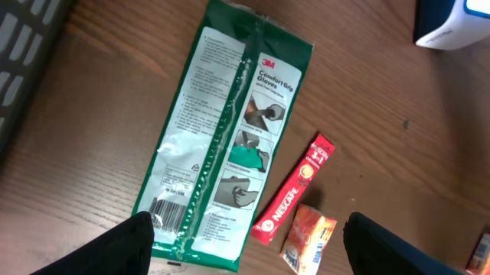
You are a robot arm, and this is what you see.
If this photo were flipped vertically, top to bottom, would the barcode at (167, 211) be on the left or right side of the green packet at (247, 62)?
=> left
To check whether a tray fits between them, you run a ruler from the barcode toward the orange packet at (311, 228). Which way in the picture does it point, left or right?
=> right
